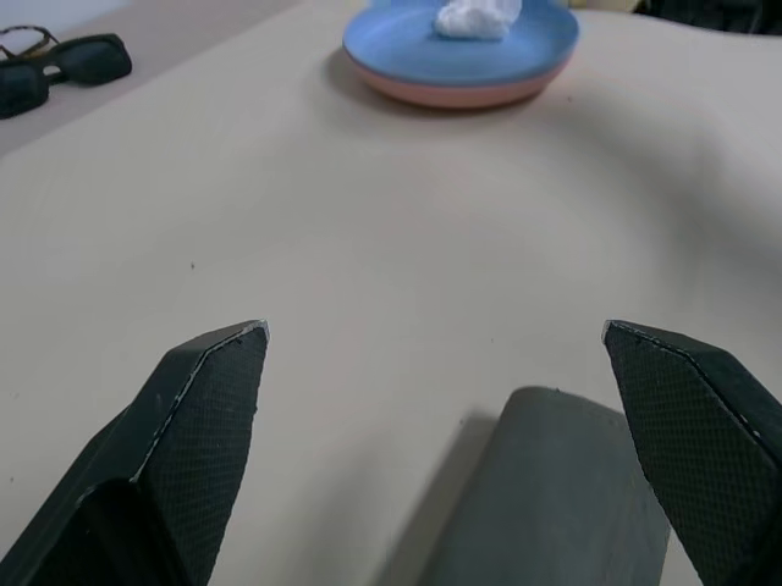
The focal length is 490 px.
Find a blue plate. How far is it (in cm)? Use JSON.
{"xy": [392, 39], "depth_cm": 42.2}
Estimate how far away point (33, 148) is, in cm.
36.0
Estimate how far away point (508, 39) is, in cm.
41.9
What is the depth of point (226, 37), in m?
0.489
